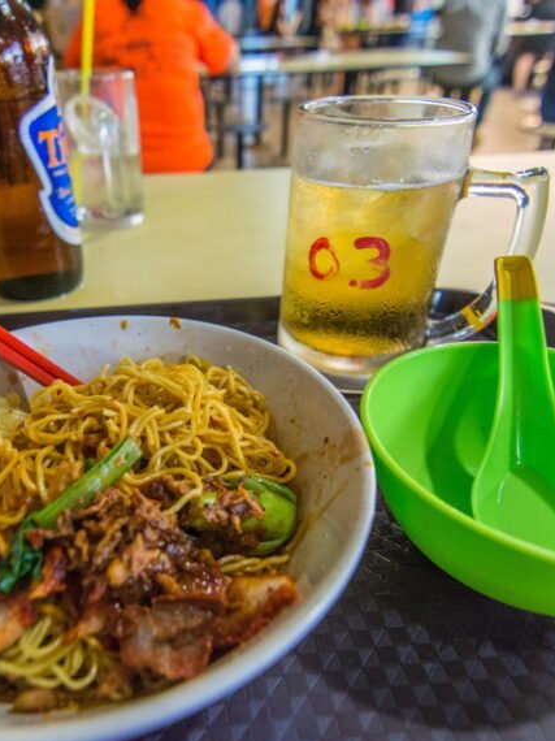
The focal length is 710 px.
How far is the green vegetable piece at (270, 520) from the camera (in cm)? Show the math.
Endpoints: (266, 477), (266, 555)
Real size ≈ 3.1 cm
Apparent size = 555 − 477 = 78 px
Distance = focal length × real size ÷ apparent size = 710 × 3.1 ÷ 78 = 28.2 cm
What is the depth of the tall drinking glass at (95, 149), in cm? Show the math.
Endpoints: (94, 72), (112, 229)
Real size ≈ 13.4 cm
Apparent size = √((112 − 94)² + (229 − 72)²) = 158 px
Distance = focal length × real size ÷ apparent size = 710 × 13.4 ÷ 158 = 60.2 cm
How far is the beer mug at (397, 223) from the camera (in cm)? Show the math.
Endpoints: (363, 96), (363, 384)
Real size ≈ 14.6 cm
Apparent size = 384 − 96 = 288 px
Distance = focal length × real size ÷ apparent size = 710 × 14.6 ÷ 288 = 36.0 cm
